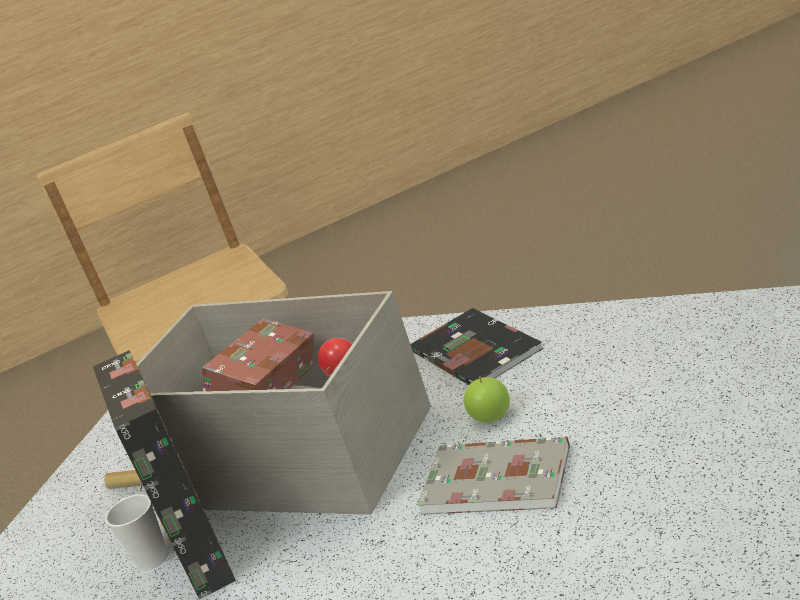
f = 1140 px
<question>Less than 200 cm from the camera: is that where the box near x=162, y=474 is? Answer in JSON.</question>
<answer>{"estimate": true}</answer>
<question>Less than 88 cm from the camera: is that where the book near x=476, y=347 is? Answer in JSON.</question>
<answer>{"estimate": false}</answer>
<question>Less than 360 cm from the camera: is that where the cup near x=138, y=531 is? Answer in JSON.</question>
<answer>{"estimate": true}</answer>
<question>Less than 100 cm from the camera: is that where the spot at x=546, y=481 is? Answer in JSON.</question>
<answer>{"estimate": false}</answer>
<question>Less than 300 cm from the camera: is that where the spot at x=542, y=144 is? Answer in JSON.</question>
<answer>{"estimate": false}</answer>
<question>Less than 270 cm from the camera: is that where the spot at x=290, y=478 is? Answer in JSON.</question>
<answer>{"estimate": true}</answer>
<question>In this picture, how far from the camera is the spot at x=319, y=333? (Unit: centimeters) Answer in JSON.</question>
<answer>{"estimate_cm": 183}</answer>
